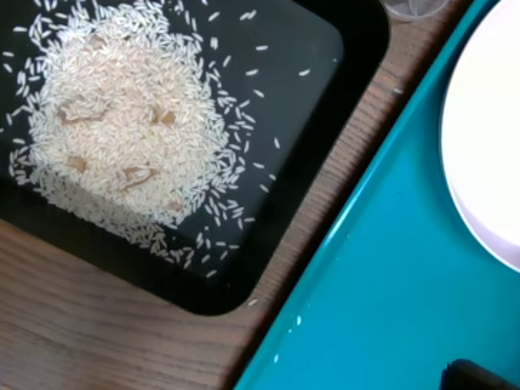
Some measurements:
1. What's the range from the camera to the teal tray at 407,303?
roughly 29.2 cm
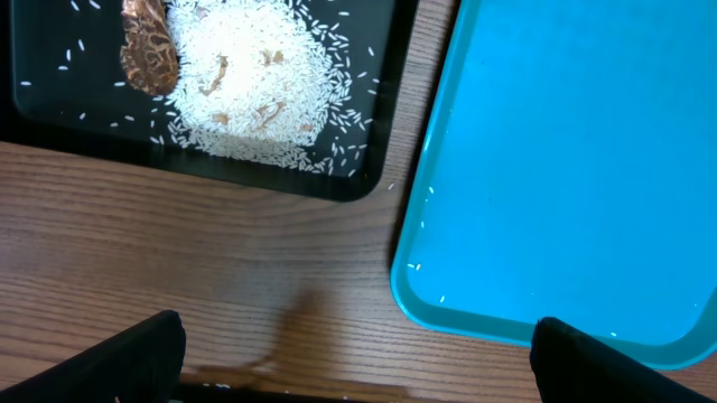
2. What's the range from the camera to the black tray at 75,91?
roughly 25.2 cm
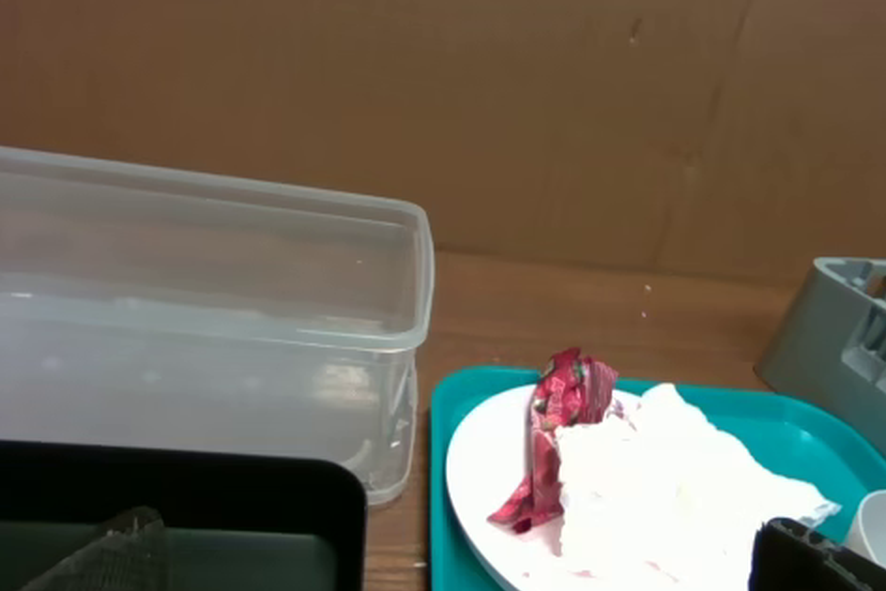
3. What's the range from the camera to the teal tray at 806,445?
roughly 42.4 cm
